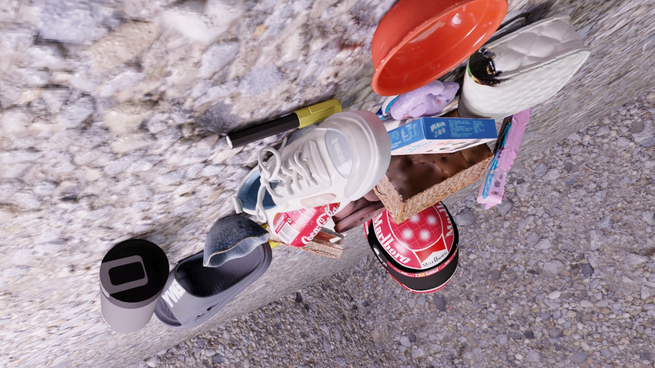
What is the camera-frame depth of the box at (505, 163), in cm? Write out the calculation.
Edge pixels: (518, 112), (486, 209)
True size across the line of sight ≈ 18.5 cm
Size in the image = √((518 - 486)² + (209 - 112)²) = 102 px
Focal length ≈ 470 px
Depth = focal length × true size / size in the image = 470 × 18.5 / 102 = 85.2 cm
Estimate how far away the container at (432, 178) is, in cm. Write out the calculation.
Edge pixels: (381, 201), (486, 144)
True size across the line of sight ≈ 20.8 cm
Size in the image = √((486 - 381)² + (201 - 144)²) = 119 px
Depth = focal length × true size / size in the image = 470 × 20.8 / 119 = 82.2 cm
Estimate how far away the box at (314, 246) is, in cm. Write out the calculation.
Edge pixels: (269, 239), (343, 251)
True size across the line of sight ≈ 14.1 cm
Size in the image = √((343 - 269)² + (251 - 239)²) = 75 px
Depth = focal length × true size / size in the image = 470 × 14.1 / 75 = 88.4 cm
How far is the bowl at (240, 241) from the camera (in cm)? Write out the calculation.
Edge pixels: (202, 260), (269, 233)
True size across the line of sight ≈ 11.2 cm
Size in the image = √((269 - 202)² + (260 - 233)²) = 72 px
Depth = focal length × true size / size in the image = 470 × 11.2 / 72 = 73.1 cm
